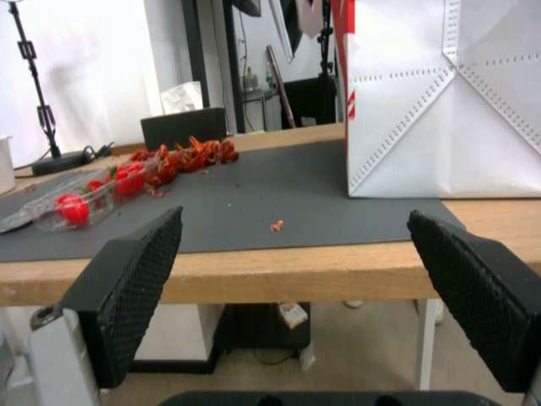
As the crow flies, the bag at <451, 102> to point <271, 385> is 1.030 metres.
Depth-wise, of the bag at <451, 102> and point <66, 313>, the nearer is point <66, 313>.
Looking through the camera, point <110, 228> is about 0.336 metres away.
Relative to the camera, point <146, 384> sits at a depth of 1.136 metres.
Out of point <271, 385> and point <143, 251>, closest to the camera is point <143, 251>.
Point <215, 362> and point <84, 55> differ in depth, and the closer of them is point <84, 55>.
